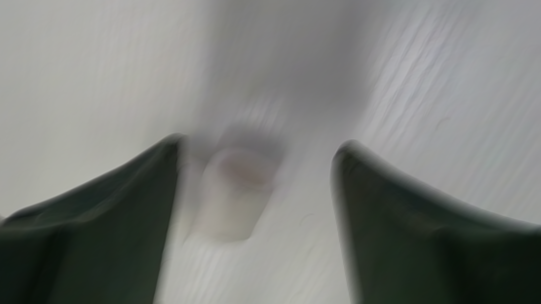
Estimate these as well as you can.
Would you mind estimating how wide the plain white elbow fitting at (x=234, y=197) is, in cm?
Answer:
about 3.0 centimeters
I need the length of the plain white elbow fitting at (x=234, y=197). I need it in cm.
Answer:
about 4.5 centimeters
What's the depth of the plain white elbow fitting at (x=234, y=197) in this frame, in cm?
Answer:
about 16.8 centimeters
